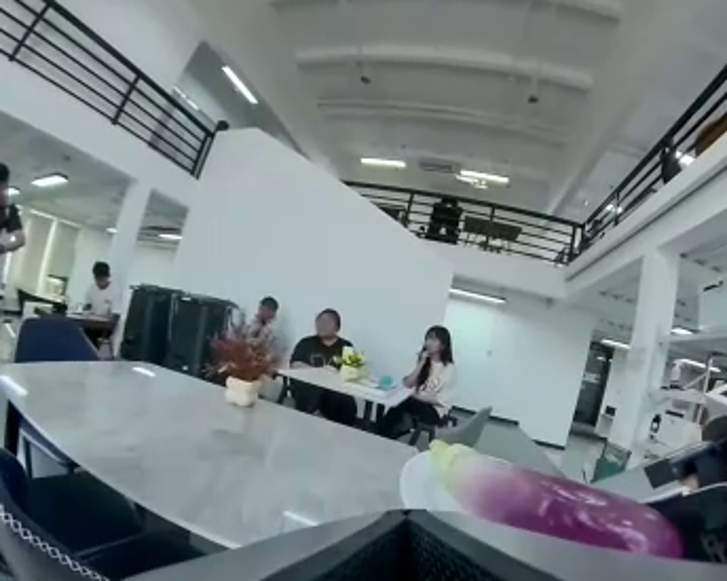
the eggplant located at (x=565, y=503) or the table located at (x=195, y=442) nearer camera: eggplant
depth reading for the point at (x=170, y=358) (feet): 11.2
the point at (x=244, y=87) range from camera (feet): 18.6
greater camera distance (the point at (x=656, y=324), the point at (x=239, y=246)): point at (x=239, y=246)
the point at (x=432, y=100) vs the point at (x=246, y=176) nearer: point at (x=246, y=176)
the point at (x=277, y=385) z-depth (feet): 6.4
